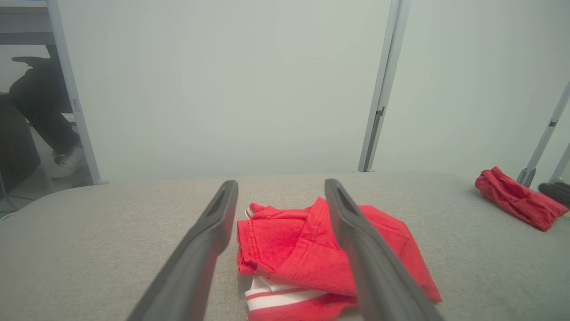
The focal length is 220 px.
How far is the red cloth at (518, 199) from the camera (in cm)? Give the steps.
Actual size ≈ 5.7 cm
Edges: (511, 213), (526, 187)
Size in the image = √((526 − 511)² + (213 − 187)²) = 30 px
Depth = focal length × actual size ÷ size in the image = 220 × 5.7 ÷ 30 = 41.8 cm
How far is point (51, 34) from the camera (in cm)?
55.5
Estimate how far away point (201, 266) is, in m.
0.064
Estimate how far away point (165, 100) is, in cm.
65.4
